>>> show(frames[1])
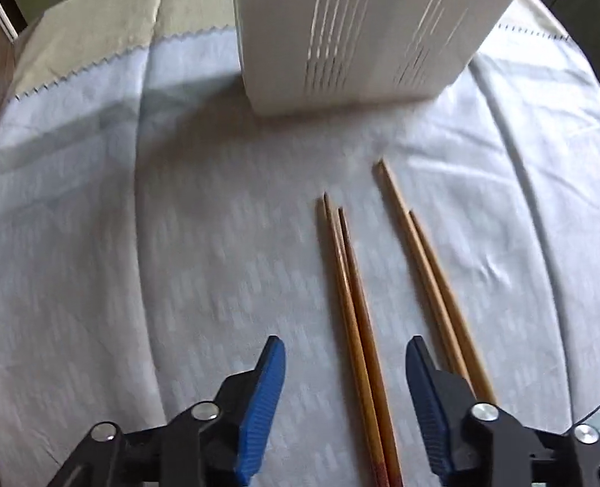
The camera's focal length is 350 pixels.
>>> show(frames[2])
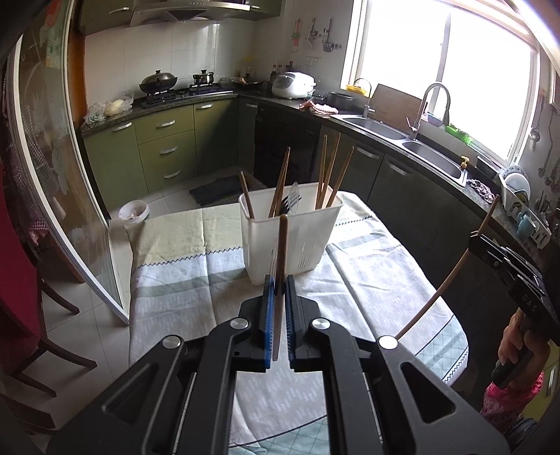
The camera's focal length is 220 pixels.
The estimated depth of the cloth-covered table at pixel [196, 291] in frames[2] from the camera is thirty-five centimetres.
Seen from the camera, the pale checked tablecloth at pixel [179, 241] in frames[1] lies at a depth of eighteen centimetres.
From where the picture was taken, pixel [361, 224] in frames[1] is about nineteen centimetres away.
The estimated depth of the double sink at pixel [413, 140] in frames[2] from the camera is one hundred three centimetres.
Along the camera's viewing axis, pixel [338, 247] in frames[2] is forty-six centimetres out.
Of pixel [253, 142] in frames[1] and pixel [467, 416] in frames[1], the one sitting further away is pixel [253, 142] in frames[1].
